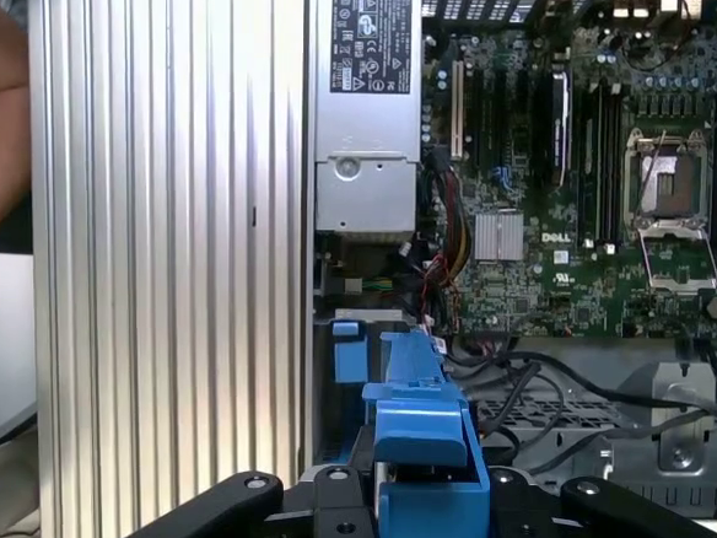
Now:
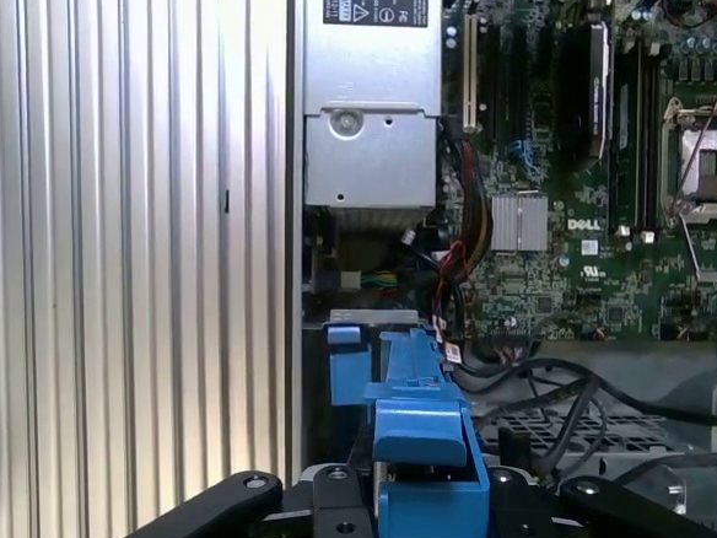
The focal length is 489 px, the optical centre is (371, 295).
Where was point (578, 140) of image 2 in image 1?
[544, 169]
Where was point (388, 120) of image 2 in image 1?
[379, 165]
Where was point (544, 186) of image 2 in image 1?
[522, 204]
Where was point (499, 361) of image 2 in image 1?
[481, 353]
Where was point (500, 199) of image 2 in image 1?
[483, 216]
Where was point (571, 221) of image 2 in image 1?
[545, 235]
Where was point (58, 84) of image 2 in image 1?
[117, 121]
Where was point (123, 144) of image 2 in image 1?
[169, 170]
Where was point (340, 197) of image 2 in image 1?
[343, 224]
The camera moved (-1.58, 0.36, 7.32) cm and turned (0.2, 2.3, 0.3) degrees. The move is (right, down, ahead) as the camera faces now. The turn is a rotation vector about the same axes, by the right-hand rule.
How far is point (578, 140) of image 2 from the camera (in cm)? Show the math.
Match in image 1: (544, 169)
Lens distortion: small
Corrected for the turn = (544, 169) rotated by (-0.2, -2.3, -0.3) degrees = (521, 172)
Disparity in x = 521 - 578 = -57 px
Pixels from centre = 521 - 371 = 150 px
Depth = (focal length · move right - pixels from centre · move ahead) / disparity = (489 · (-1.58) - 150 · 7.32) / (-57) = (-772.62 - 1098) / (-57) = -1870.62 / (-57) = 32.8 cm
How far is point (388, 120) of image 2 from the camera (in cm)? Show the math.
Match in image 1: (379, 165)
Lens distortion: small
Corrected for the turn = (379, 165) rotated by (-0.2, -2.3, -0.3) degrees = (359, 167)
Disparity in y = 167 - 120 = 47 px
Pixels from centre = 167 - 295 = -128 px
Depth = (focal length · move down - pixels from centre · move ahead) / disparity = (489 · 0.36 - (-128) · 7.32) / 47 = (176.04 - (-936.96)) / 47 = 1113 / 47 = 23.7 cm
